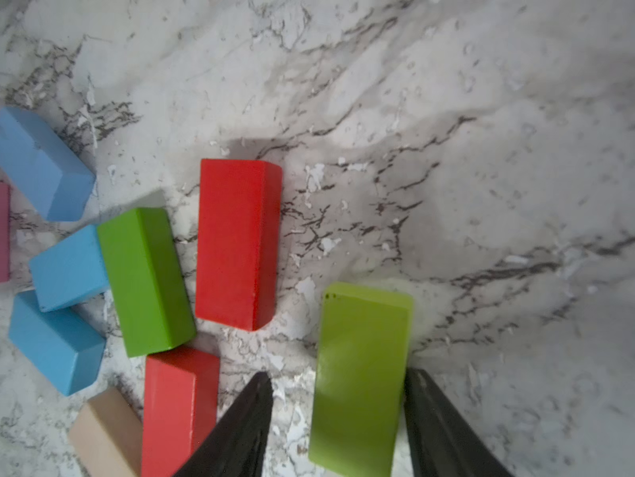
**Question:** If you measured from the camera, would the spot at x=297, y=444 or the spot at x=422, y=314 be closer?
**Answer:** the spot at x=422, y=314

**Question:** Which object lies further away from the lens, the spot at x=465, y=32 or the spot at x=225, y=349?
**Answer:** the spot at x=225, y=349

**Question:** Checking: how far is the spot at x=124, y=440 from my camera right now?
**Answer:** 0.141 m

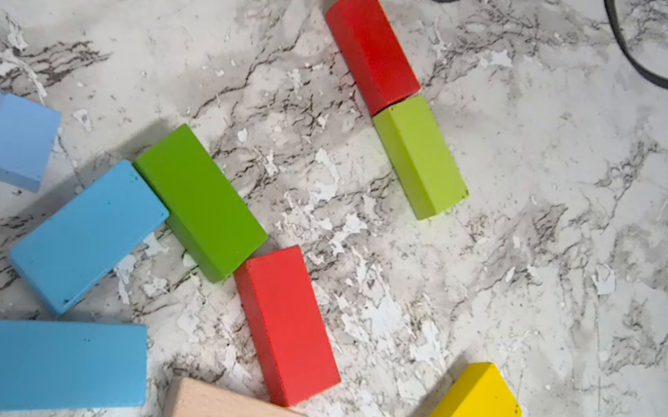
**Question:** If you measured from the camera, would the spot at x=165, y=89 or the spot at x=606, y=44 be closer?
**Answer:** the spot at x=165, y=89

**Question:** Which object lies further away from the lens, the spot at x=624, y=243 or the spot at x=286, y=216?
**Answer:** the spot at x=624, y=243

**Question:** Checking: how far is the spot at x=308, y=142 from my camera right now?
**Answer:** 0.275 m

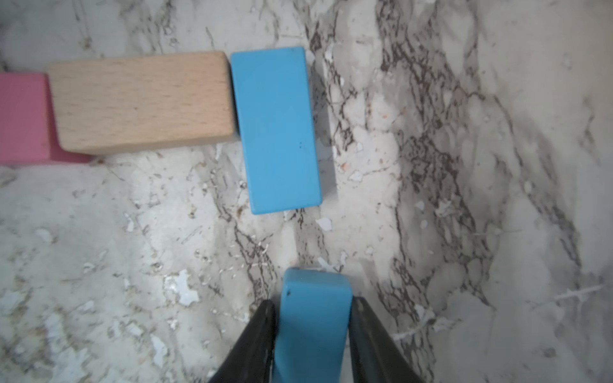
**Question:** If you measured from the camera, would the spot at x=525, y=328 or the spot at x=156, y=144 be closer?
**Answer:** the spot at x=156, y=144

**Question:** Checking: how far is the spot at x=175, y=239 from my camera right now?
**Answer:** 0.094 m

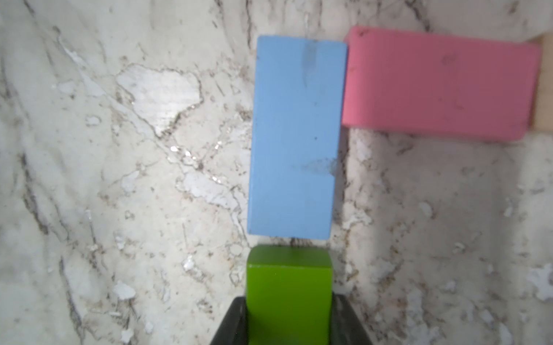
**Question:** Checking: how far is the spot at x=195, y=255 from my camera right now?
**Answer:** 0.100 m

